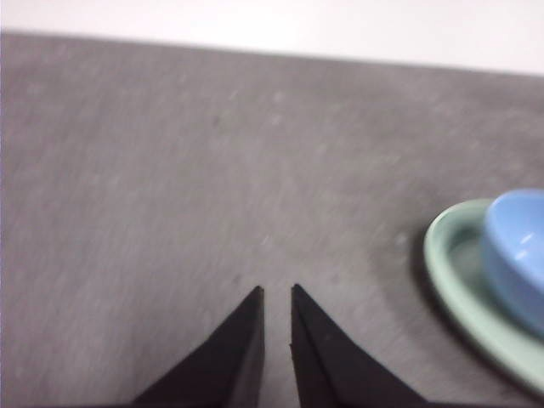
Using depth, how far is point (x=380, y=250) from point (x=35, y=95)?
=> Close to 41.8cm.
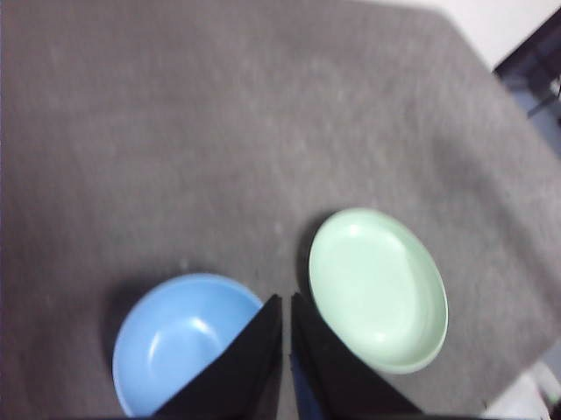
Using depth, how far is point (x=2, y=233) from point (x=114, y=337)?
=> Close to 13.5cm.
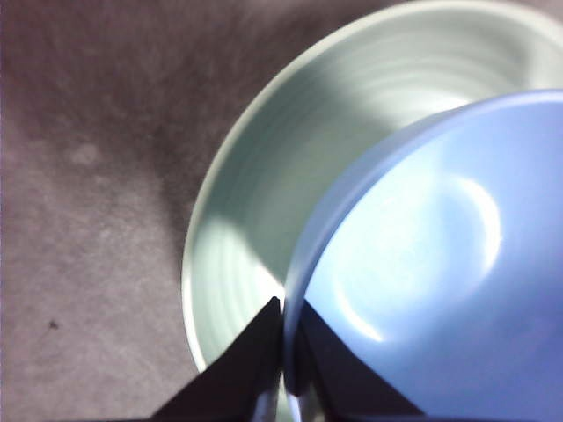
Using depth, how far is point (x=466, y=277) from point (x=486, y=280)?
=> Close to 0.8cm.
